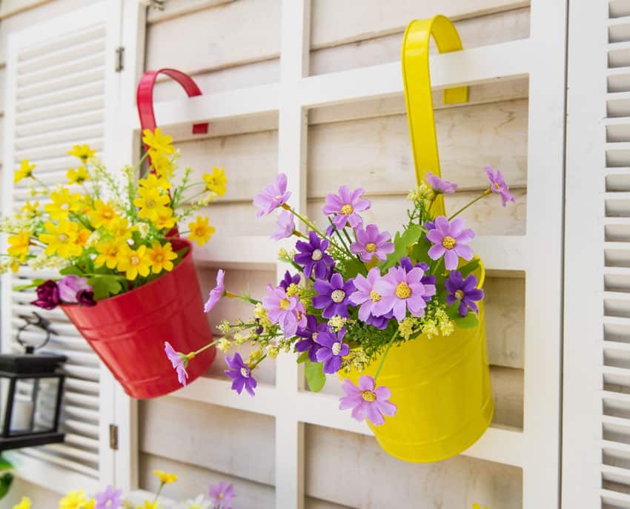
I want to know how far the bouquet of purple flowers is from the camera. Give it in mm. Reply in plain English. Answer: About 557 mm.
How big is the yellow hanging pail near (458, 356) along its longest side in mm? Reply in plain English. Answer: 305 mm or so.
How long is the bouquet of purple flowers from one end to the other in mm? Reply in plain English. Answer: Around 245 mm long.
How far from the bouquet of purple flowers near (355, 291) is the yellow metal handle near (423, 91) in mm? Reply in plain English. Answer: roughly 159 mm
